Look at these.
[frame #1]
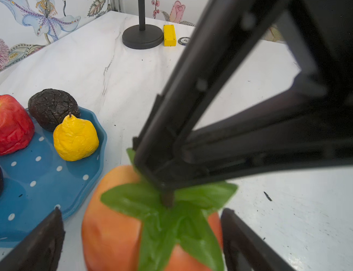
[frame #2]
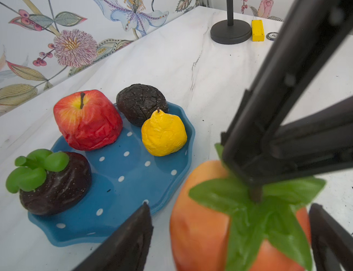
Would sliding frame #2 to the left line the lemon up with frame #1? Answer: Yes.
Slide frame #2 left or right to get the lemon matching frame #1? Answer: Left.
